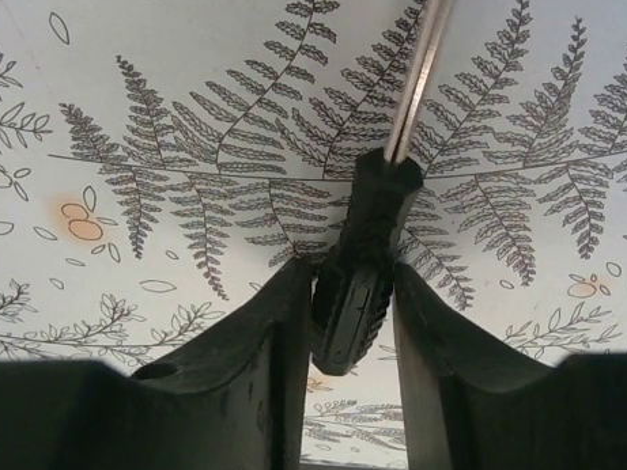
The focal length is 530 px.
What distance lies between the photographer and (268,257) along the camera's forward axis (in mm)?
150

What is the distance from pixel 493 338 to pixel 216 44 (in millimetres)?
77

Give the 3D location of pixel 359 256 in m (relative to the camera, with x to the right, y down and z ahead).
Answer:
(0.011, 0.005, 0.130)

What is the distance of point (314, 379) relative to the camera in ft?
0.631

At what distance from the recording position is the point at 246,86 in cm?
11.3

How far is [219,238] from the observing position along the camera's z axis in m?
0.146

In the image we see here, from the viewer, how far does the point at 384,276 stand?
134 millimetres

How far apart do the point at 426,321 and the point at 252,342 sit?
0.031 m

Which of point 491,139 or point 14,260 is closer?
point 491,139

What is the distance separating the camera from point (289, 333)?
0.104 m

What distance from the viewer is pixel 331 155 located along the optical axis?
0.124m

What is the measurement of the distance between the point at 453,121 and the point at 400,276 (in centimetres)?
3.8

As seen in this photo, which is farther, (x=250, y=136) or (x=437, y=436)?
(x=250, y=136)

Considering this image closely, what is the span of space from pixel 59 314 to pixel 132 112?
0.086 meters

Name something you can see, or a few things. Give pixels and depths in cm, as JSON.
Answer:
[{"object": "screwdriver", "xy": [363, 245], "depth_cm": 12.8}]

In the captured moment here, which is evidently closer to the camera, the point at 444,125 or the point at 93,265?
the point at 444,125

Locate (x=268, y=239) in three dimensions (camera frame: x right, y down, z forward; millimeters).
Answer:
(-12, 1, 145)

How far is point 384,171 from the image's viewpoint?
0.119 meters
